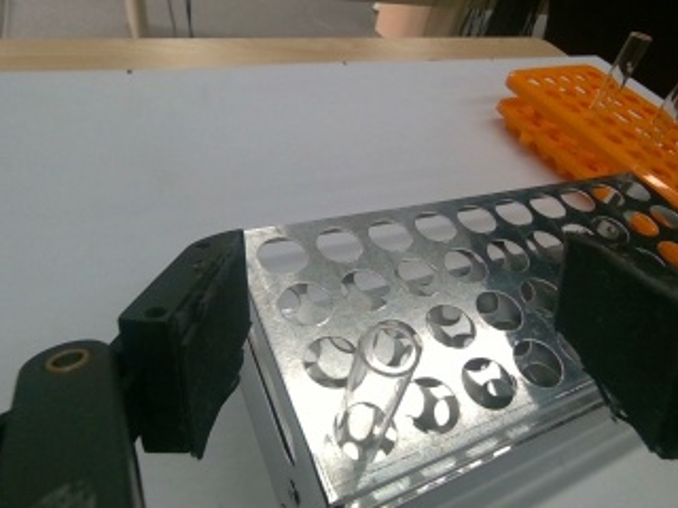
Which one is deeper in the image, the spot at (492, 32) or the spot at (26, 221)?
Out of the spot at (26, 221) and the spot at (492, 32), the one further from the camera is the spot at (492, 32).

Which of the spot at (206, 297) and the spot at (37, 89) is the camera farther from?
Of the pair the spot at (206, 297) and the spot at (37, 89), the one farther out is the spot at (37, 89).

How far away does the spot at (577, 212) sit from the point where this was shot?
The picture puts the spot at (577, 212) at a depth of 22.6 cm.

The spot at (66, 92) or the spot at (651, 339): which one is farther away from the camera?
Looking at the spot at (66, 92) and the spot at (651, 339), the one further back is the spot at (66, 92).

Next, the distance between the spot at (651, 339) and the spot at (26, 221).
The distance from the spot at (651, 339) to the spot at (26, 221) is 29.0 cm.

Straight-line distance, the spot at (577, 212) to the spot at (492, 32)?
The distance from the spot at (577, 212) to the spot at (492, 32) is 152.1 cm.

